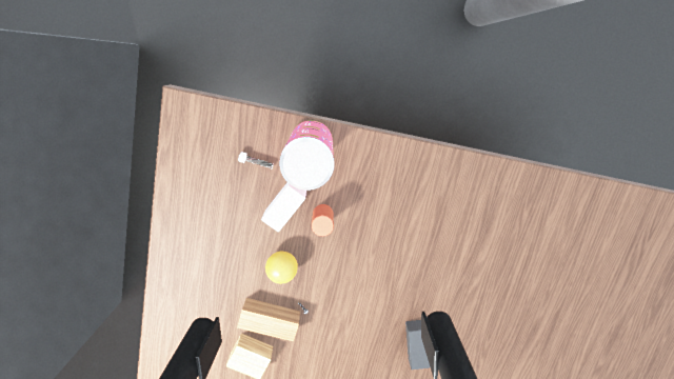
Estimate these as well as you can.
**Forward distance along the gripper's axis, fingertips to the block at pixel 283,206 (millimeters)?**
Estimated 364mm.

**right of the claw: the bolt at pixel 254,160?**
no

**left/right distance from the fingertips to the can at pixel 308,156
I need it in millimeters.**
25mm to the left, more or less.

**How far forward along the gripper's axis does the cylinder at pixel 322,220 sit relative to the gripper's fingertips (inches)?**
14.1in more.

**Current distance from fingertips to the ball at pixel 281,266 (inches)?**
About 15.8in.

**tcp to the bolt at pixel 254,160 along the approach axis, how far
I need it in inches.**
Something like 15.4in.

